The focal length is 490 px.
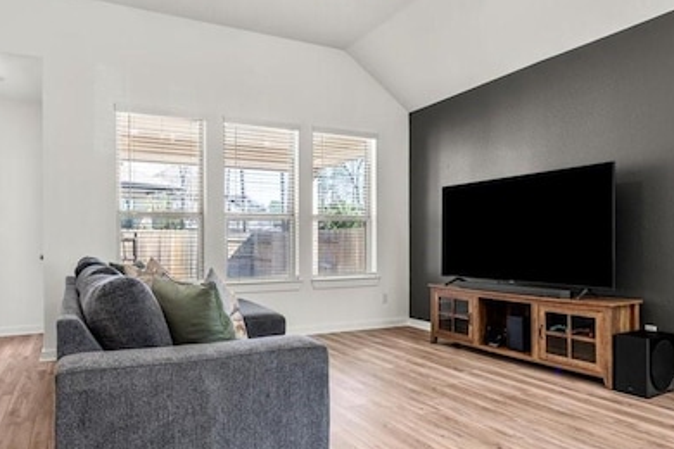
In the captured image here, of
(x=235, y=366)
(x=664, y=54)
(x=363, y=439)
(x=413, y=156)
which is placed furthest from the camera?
(x=413, y=156)

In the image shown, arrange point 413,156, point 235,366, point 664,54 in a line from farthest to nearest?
1. point 413,156
2. point 664,54
3. point 235,366

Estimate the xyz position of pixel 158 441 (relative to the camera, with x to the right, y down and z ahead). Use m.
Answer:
(-0.58, 0.70, 1.46)

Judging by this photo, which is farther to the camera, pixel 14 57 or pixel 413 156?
pixel 413 156

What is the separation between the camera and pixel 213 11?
4791 mm

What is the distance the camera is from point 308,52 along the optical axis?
5653 millimetres

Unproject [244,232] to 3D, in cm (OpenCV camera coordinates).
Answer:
(-102, 10, 515)

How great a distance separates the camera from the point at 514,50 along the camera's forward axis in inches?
188

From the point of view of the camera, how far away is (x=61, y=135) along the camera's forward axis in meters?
4.22

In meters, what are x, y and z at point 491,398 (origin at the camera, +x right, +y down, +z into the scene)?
(1.02, 1.18, 3.33)

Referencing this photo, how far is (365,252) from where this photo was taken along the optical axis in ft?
19.6

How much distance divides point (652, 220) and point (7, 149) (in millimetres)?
6223

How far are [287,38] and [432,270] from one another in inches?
121

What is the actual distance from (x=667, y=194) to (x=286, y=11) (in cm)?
357

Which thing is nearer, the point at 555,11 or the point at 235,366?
the point at 235,366

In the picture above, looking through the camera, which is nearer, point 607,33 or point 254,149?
point 607,33

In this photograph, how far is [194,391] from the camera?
1.54 metres

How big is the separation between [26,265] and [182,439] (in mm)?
4855

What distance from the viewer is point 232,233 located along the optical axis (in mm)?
5071

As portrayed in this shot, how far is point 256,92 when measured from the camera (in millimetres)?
5285

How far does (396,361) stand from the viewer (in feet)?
14.0

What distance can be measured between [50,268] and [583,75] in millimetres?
4885

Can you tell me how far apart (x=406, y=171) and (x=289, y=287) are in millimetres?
2139
